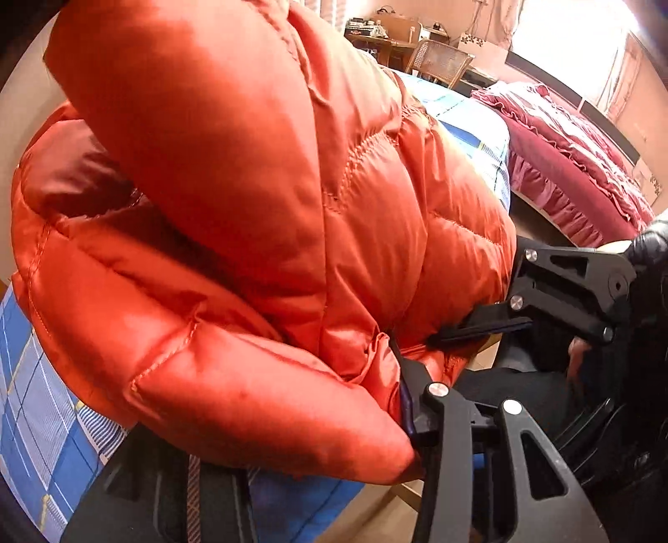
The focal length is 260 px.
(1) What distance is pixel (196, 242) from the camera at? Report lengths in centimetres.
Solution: 6.4 centimetres
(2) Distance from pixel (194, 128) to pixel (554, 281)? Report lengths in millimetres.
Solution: 171 millimetres
